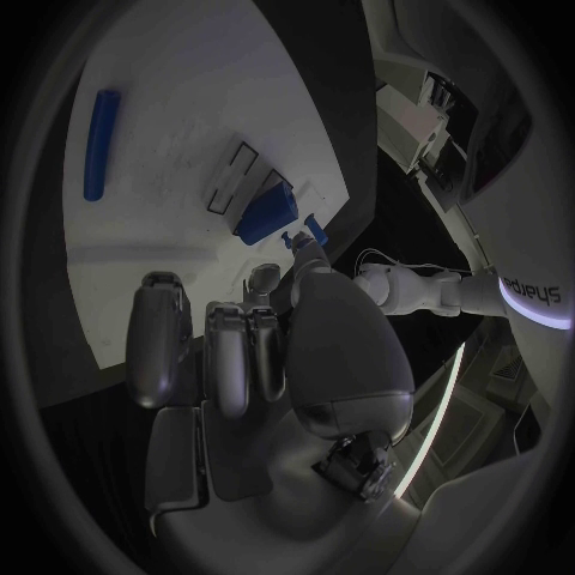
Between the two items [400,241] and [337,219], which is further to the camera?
[400,241]

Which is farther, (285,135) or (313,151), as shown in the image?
(313,151)

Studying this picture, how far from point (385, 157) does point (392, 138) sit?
0.510ft

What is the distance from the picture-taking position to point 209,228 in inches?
6.04

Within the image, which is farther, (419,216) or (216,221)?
(419,216)

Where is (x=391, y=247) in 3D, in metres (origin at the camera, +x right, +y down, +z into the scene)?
(0.883, -0.260, 1.140)

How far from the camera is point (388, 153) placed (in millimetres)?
1080

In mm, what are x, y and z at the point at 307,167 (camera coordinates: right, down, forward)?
(29, -118, 176)

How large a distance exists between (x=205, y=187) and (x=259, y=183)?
0.05 metres

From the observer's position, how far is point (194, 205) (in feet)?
0.41

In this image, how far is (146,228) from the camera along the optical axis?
103mm

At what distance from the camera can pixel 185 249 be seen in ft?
0.49

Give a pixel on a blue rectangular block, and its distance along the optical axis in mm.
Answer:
(267,212), 140 mm

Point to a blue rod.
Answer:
(100, 143)

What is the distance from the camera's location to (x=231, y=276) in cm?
24.5

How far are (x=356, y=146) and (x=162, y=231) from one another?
272mm

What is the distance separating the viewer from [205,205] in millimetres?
131

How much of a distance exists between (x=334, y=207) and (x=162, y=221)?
0.984 feet

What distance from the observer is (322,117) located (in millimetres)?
133
